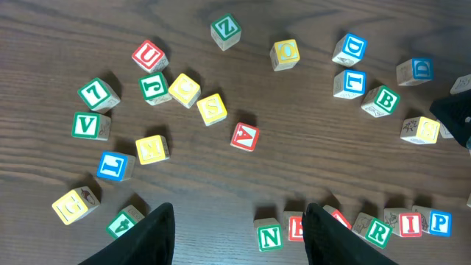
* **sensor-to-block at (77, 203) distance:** 27 cm.
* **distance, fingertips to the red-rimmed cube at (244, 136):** 21 cm.
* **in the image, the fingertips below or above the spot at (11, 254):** Above.
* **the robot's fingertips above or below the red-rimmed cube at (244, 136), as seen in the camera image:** Below.
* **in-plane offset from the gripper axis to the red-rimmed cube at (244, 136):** Right by 1 cm, then down by 6 cm.
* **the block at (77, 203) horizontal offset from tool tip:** Left by 18 cm.
